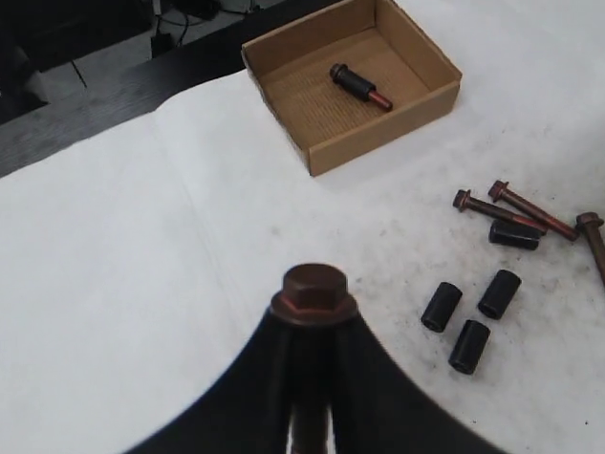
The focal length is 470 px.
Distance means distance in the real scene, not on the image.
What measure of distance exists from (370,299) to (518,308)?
0.108 metres

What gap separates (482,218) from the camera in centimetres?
39.2

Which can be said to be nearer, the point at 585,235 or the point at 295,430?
the point at 295,430

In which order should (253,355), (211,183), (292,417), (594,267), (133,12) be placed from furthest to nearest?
(133,12) → (211,183) → (594,267) → (292,417) → (253,355)

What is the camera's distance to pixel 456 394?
1.087 feet

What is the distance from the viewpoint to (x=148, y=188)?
1.450 ft

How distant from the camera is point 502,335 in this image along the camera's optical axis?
34.6cm

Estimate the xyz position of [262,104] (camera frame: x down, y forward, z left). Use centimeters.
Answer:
(-12.5, 47.6, 4.1)

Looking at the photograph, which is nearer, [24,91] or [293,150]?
[293,150]

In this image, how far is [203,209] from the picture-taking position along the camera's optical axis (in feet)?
1.393

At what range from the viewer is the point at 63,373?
36.8cm

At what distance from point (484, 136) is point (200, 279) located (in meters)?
0.283

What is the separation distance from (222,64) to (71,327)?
30.5cm

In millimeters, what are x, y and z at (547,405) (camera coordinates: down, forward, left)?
(118, 322, -162)

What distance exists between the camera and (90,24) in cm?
153.7

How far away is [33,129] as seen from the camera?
499 millimetres

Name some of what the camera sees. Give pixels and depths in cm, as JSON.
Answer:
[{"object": "open brown cardboard box", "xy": [389, 127], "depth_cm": 41.5}, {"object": "rust-brown hex-head metal bolt", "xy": [314, 287], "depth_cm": 10.8}]

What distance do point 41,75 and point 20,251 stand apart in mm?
1482
